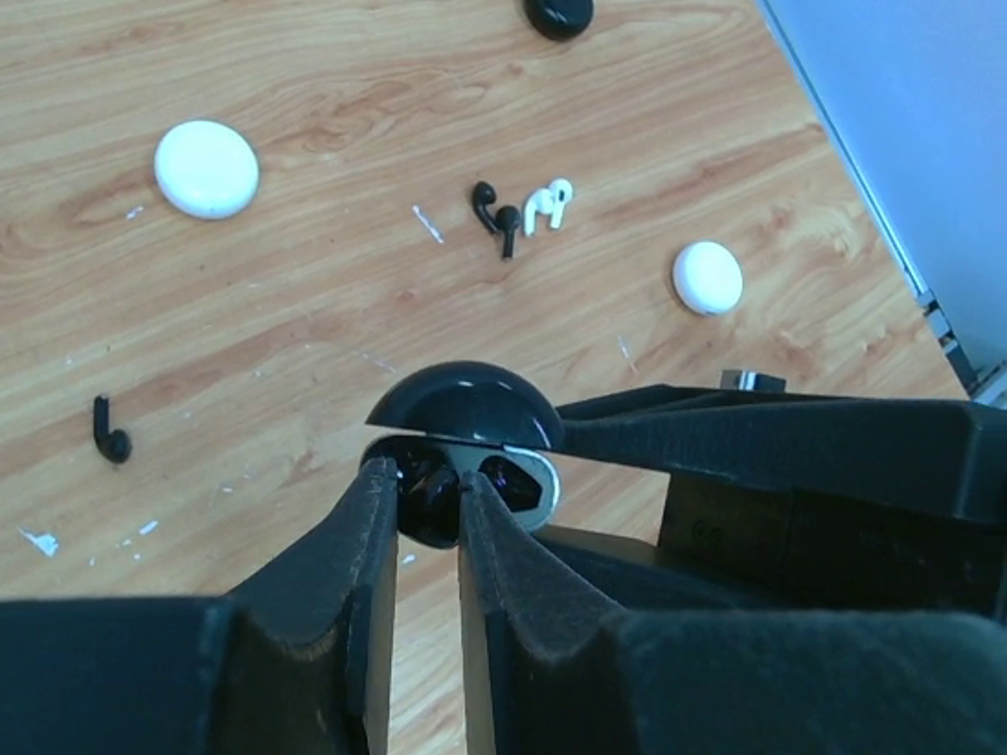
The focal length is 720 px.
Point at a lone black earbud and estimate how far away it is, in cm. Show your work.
Pixel: (118, 445)
Opposite edges: (93, 404), (123, 461)
Apparent size = sqrt((123 - 93)^2 + (461 - 404)^2) = 64 px
True size ≈ 3.0 cm
Distance from the camera = focal length * true size / apparent size = 720 * 3.0 / 64 = 33.8 cm
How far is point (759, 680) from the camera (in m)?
0.032
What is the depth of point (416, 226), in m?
0.408
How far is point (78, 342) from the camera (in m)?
0.326
